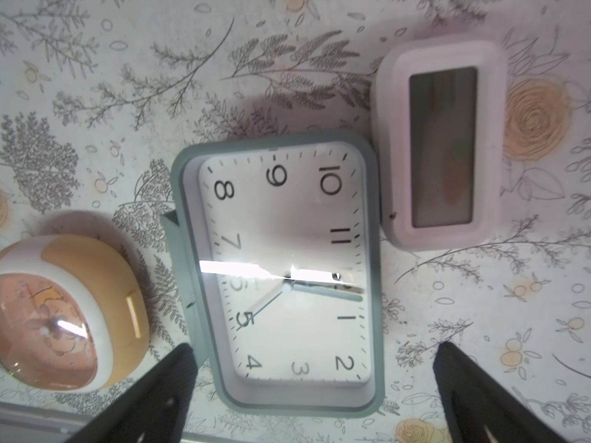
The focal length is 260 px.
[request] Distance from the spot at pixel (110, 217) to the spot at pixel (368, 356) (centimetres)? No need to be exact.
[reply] It comes to 19 cm.
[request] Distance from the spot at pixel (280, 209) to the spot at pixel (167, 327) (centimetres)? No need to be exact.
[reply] It comes to 14 cm.
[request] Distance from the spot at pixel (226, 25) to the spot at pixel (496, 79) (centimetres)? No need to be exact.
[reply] It comes to 14 cm.
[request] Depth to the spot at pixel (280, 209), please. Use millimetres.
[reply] Maybe 135 mm.
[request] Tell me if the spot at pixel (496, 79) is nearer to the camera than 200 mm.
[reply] Yep.
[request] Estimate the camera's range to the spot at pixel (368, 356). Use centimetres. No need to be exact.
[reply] 15 cm from the camera.
